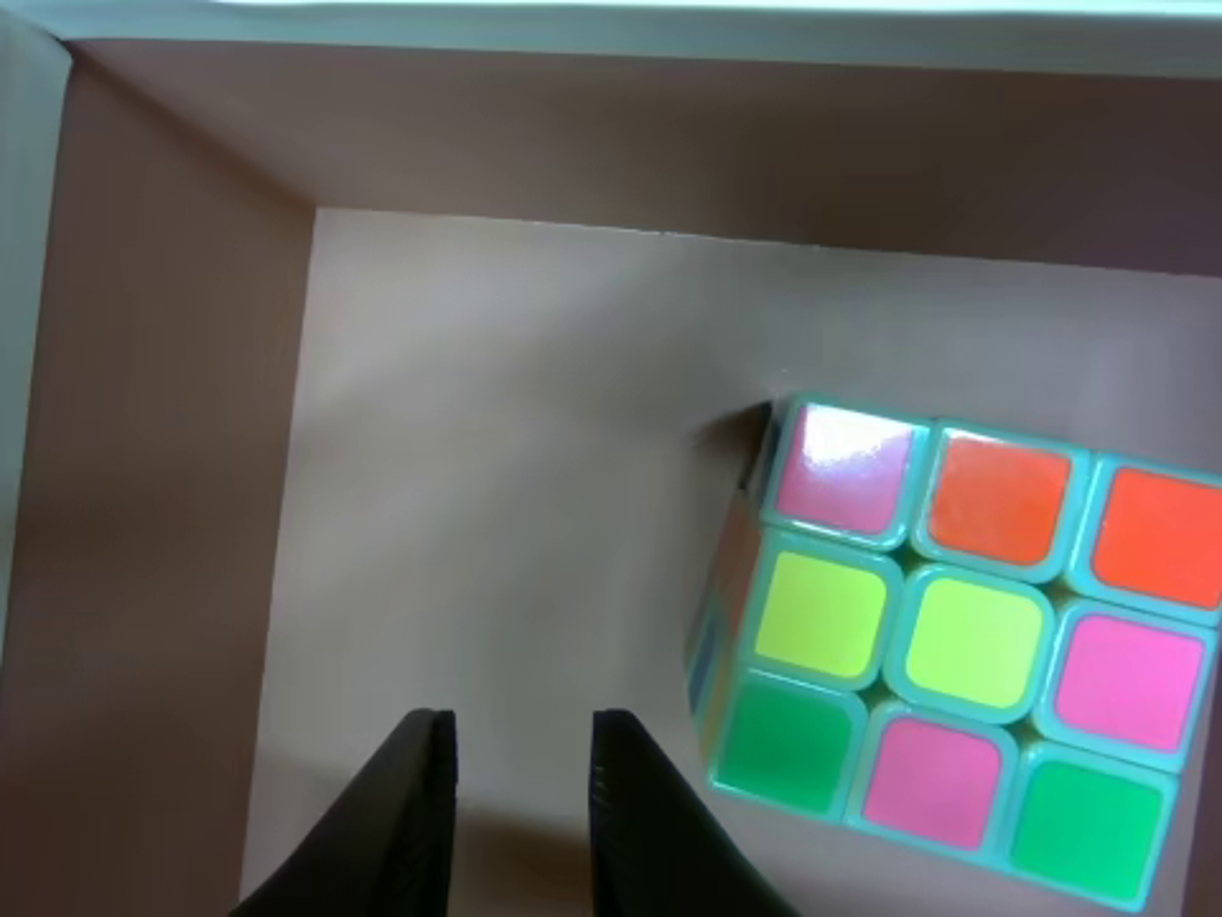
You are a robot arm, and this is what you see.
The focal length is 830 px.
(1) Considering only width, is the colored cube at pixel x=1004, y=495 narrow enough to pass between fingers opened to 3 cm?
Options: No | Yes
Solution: Yes
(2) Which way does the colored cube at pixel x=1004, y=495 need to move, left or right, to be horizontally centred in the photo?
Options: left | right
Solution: left
